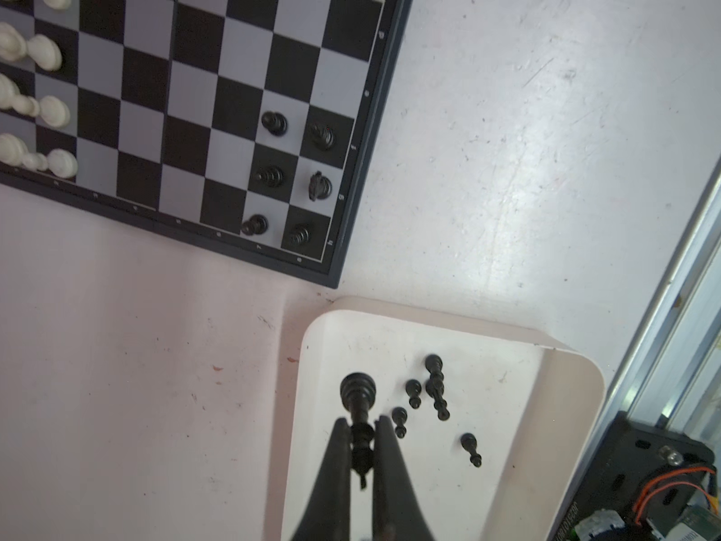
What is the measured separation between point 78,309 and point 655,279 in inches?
16.86

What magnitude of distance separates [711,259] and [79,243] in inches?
17.44

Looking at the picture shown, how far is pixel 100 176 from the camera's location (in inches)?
7.49

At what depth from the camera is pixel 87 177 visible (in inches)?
7.51

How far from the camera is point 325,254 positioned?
194 millimetres

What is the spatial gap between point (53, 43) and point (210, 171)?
0.11 metres

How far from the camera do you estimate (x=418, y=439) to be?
0.25 metres

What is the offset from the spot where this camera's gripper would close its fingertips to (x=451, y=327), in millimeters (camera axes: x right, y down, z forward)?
(58, -17, 93)

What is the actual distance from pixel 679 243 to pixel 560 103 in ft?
0.39

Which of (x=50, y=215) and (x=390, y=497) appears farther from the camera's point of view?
(x=50, y=215)

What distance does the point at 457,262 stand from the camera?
211 millimetres

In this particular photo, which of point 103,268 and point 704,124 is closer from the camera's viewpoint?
point 704,124

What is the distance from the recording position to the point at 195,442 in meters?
0.27

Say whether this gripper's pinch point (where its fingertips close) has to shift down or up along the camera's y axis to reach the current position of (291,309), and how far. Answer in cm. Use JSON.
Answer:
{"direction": "up", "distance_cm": 2.3}

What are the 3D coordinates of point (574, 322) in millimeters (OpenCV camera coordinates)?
(152, 35, 218)

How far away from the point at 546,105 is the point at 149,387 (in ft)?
1.16

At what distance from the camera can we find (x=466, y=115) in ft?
0.62

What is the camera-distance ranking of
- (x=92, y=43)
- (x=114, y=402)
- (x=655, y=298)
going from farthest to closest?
(x=114, y=402)
(x=655, y=298)
(x=92, y=43)

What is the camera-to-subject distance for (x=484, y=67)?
18.1 cm

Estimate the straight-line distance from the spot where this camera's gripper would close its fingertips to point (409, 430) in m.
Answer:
0.17

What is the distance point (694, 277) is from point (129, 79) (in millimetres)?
376

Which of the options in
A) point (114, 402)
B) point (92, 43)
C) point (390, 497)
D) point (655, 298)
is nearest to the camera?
point (390, 497)

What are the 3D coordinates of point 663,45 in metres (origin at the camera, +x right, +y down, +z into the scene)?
(0.173, -0.120, 0.173)

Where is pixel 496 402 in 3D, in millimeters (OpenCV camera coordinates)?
(104, 94, 234)

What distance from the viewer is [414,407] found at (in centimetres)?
21.9

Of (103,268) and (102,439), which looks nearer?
(103,268)

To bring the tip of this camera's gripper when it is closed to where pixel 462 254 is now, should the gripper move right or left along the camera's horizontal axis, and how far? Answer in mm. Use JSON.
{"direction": "right", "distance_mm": 73}
